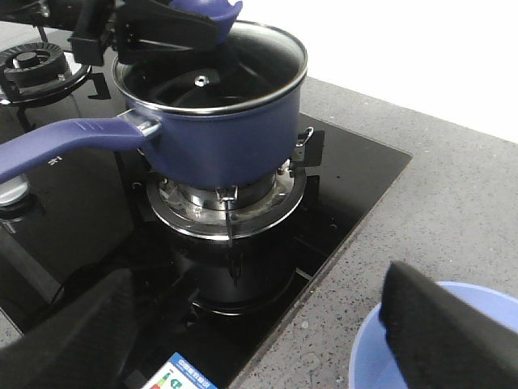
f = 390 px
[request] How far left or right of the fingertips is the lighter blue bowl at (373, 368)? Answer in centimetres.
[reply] Probably 7.7 cm right.
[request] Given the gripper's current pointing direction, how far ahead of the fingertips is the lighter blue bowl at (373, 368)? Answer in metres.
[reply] Approximately 0.113 m.
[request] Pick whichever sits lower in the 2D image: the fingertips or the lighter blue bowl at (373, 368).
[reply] In the 2D image, the lighter blue bowl at (373, 368) appears lower than the fingertips.
